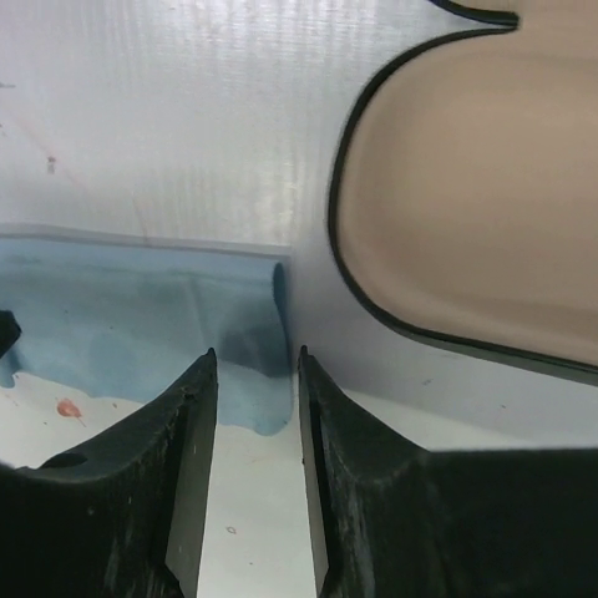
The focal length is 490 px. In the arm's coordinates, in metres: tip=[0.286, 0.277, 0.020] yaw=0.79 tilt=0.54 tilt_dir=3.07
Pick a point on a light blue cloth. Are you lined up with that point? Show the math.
Light blue cloth: at (115, 318)
Going straight down, the gripper lands at: (262, 359)
Gap right in the image: about -0.054 m
Gap up in the image: about 0.004 m
Image right, in the arm's axes = (cos(yaw), sin(yaw)) = (cos(0.79), sin(0.79)) = (0.704, 0.710)
Image up, in the arm's axes = (-sin(yaw), cos(yaw)) = (-0.710, 0.704)
Move = gap right * image right + gap up * image up = -0.054 * (0.704, 0.710) + 0.004 * (-0.710, 0.704) = (-0.041, -0.036) m
Target = tip + move = (0.286, 0.277) + (-0.041, -0.036) = (0.245, 0.241) m
Length of the move = sqrt((-0.041)^2 + (-0.036)^2) = 0.055 m
Lined up (within 0.02 m)? 0.055 >= 0.02, so no
